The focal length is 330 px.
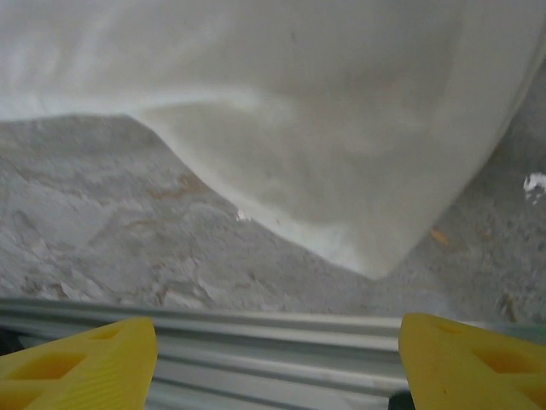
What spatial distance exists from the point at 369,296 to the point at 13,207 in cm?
27.1

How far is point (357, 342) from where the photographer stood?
18.3 centimetres

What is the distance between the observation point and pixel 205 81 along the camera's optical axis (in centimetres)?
14.7

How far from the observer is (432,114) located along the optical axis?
118 millimetres

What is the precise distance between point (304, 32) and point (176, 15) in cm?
5.7

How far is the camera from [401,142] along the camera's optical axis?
0.413 feet

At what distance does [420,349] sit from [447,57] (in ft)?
0.299

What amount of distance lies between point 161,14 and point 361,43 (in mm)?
86

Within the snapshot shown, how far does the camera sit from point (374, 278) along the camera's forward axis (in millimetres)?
158

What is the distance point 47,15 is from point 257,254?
0.160 m

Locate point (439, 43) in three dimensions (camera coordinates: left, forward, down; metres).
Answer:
(-0.054, 0.108, -0.053)

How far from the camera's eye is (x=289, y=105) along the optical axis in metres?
0.137

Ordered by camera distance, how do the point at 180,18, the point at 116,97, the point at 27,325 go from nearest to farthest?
the point at 180,18 → the point at 116,97 → the point at 27,325

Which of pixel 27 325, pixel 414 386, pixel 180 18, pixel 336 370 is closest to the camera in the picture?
pixel 414 386

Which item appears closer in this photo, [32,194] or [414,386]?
[414,386]

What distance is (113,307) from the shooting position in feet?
0.864

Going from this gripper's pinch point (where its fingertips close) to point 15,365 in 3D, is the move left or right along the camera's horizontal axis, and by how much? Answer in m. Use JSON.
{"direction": "left", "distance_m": 0.053}

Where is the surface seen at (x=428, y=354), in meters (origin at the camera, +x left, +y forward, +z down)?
(-0.037, 0.078, 0.035)

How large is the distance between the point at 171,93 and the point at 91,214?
11.4cm

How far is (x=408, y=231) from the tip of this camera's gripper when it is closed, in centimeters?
7.6

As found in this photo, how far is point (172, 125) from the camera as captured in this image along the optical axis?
0.164 meters

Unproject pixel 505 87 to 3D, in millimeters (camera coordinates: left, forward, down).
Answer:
(-75, 106, -38)

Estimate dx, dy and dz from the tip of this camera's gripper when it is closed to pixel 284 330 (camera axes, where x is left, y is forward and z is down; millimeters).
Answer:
(-5, 105, 40)

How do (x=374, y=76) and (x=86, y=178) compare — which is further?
(x=86, y=178)

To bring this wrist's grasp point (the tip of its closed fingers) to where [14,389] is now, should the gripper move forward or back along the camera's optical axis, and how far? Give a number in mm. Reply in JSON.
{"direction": "back", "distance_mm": 34}

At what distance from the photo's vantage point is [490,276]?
134 millimetres

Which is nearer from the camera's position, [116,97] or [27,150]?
[116,97]
